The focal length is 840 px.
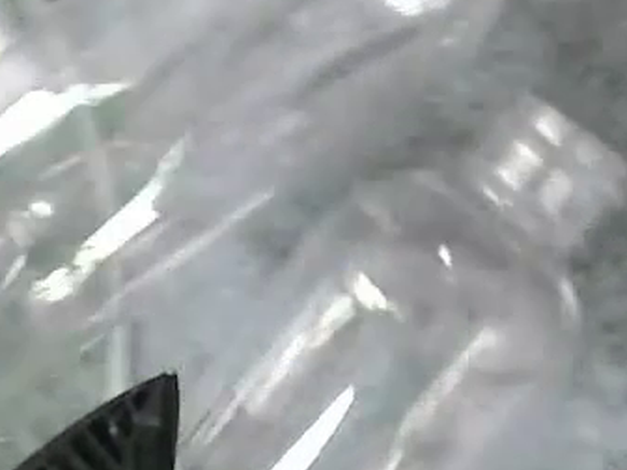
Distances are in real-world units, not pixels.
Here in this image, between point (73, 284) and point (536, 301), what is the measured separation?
0.08 metres

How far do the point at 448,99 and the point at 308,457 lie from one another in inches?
2.71

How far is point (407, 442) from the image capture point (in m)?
0.15

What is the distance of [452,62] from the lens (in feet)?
0.46

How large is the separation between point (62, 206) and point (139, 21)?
3.6 centimetres

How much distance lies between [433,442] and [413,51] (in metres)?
0.07

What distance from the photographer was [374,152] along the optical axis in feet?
0.47

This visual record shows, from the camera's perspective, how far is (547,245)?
14.4 cm

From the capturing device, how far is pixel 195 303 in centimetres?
15.2

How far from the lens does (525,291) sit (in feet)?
0.48

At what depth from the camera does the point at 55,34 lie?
14.6 centimetres

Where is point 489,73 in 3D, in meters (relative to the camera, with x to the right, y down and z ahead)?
(0.028, -0.026, 0.140)

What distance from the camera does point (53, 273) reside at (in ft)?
0.50

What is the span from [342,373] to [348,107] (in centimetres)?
4.7

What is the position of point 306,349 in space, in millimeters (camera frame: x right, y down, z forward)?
(-1, 21, 151)

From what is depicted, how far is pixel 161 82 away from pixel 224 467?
72 mm

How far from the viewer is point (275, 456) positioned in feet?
0.51

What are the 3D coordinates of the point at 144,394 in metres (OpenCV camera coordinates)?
(-0.025, 0.024, 0.123)
